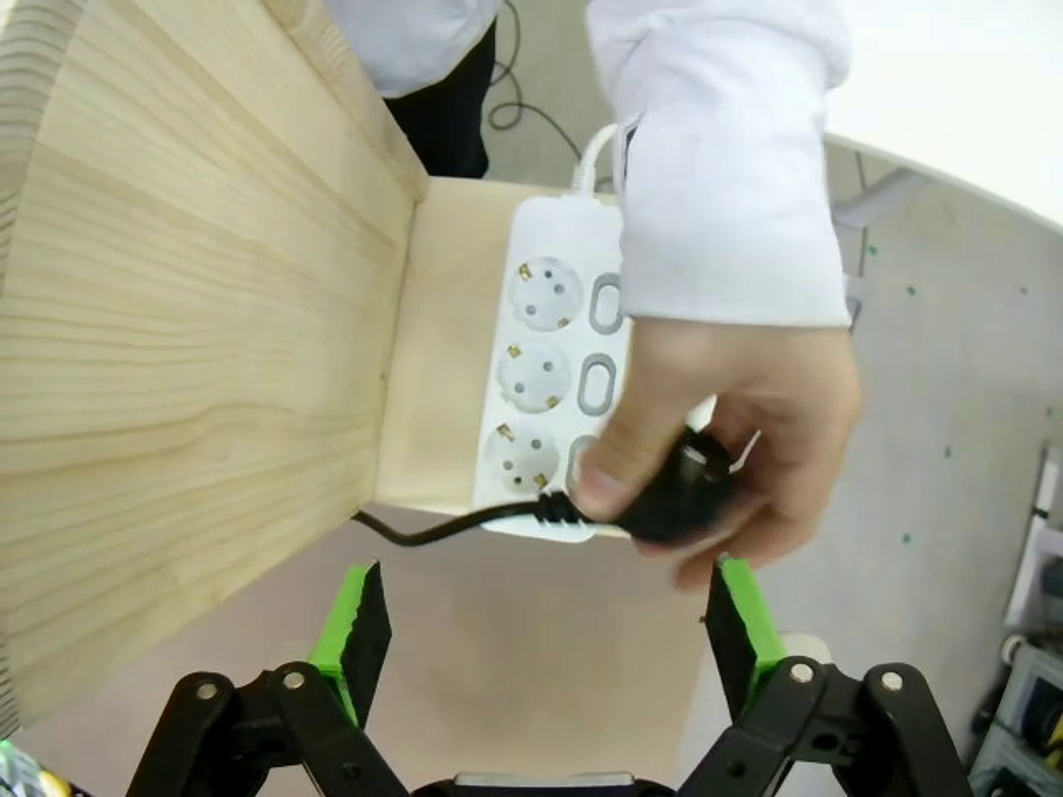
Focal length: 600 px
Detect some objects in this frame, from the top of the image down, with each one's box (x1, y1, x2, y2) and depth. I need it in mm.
- wooden board: [0, 0, 425, 731], 139 mm
- wooden board: [374, 179, 558, 513], 346 mm
- white power strip: [473, 194, 631, 543], 304 mm

